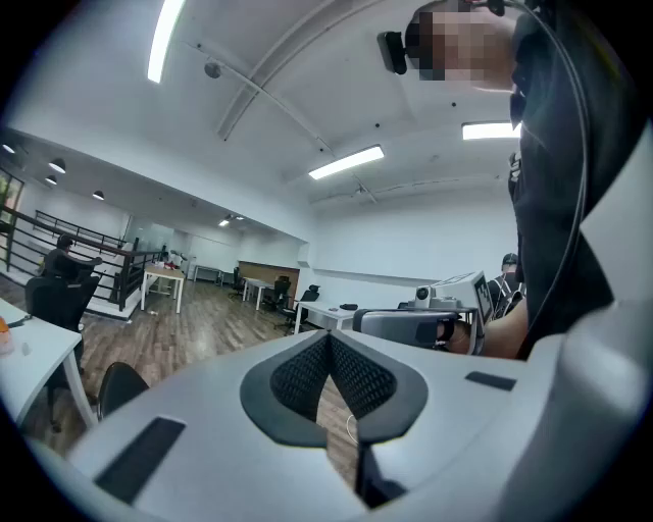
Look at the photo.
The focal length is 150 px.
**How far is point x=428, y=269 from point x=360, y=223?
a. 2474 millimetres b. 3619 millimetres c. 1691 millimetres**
c

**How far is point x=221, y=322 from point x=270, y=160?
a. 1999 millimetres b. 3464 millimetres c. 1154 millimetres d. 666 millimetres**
b

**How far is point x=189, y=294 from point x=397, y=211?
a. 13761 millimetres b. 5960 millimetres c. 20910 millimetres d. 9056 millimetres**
b

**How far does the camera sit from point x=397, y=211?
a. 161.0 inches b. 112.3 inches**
b

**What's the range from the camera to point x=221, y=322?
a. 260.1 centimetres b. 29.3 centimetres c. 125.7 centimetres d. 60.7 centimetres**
a

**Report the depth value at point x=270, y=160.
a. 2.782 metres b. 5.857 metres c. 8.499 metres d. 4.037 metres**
a

